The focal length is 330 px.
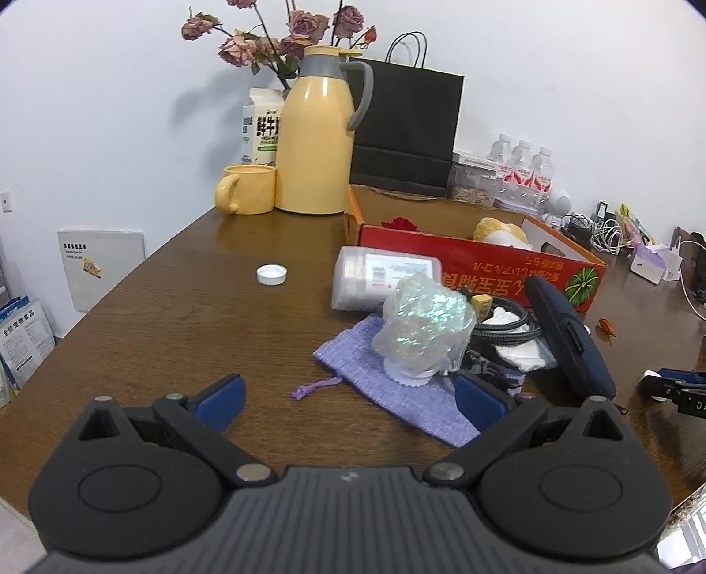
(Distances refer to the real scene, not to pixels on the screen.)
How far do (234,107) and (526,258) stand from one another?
0.745 meters

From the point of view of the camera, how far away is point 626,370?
0.839ft

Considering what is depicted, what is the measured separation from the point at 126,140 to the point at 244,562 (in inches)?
40.69

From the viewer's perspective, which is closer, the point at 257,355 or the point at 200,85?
the point at 257,355

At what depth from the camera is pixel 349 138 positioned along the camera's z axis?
53.2 centimetres

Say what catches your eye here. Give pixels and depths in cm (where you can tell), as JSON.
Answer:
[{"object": "yellow jug", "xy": [316, 137], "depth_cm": 50.4}, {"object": "black cable", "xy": [507, 327]}, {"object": "purple cloth pouch", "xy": [388, 389], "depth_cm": 20.9}, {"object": "clear jar", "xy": [383, 278]}, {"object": "crinkled clear bag", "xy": [423, 327]}]

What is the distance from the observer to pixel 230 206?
0.503 metres

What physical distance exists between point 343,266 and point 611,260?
80.9cm

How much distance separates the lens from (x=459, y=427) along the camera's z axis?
0.186m

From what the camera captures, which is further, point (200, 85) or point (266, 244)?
point (200, 85)

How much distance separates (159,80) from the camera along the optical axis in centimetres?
63.3

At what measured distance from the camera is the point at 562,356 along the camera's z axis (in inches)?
8.32

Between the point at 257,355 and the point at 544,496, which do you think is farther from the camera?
the point at 257,355

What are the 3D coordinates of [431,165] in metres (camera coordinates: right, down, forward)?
(0.174, -0.279, 0.660)

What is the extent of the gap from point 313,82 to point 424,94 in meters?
0.256

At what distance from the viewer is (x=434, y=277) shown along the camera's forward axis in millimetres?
258

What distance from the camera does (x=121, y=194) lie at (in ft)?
2.547

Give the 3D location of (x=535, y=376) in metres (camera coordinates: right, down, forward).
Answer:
(0.155, 0.069, 0.241)
